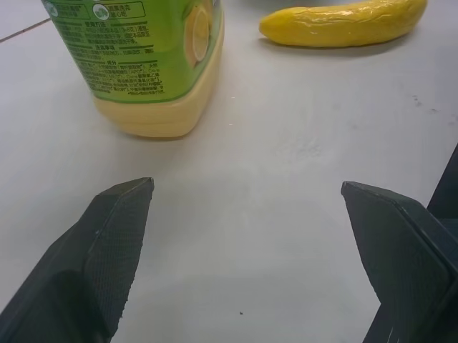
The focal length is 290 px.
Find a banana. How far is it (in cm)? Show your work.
Location: (371, 21)
Edges: (262, 32), (420, 17)
Size in pixels = √((420 - 262)² + (32 - 17)²) = 159 px
Physical size ≈ 12.5 cm
Distance from the camera = focal length · physical size / size in pixels = 290 · 12.5 / 159 = 22.8 cm
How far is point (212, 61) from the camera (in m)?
0.185
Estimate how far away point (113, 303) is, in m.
0.069
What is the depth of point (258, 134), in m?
0.185
